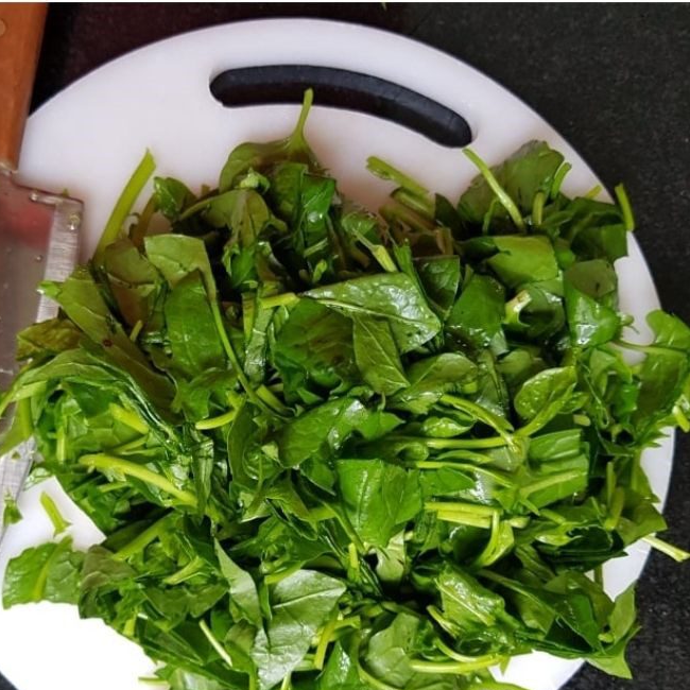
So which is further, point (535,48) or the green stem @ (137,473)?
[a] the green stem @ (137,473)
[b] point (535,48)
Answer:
b
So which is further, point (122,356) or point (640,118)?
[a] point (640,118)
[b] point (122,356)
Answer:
a
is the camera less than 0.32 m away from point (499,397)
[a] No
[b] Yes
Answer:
a
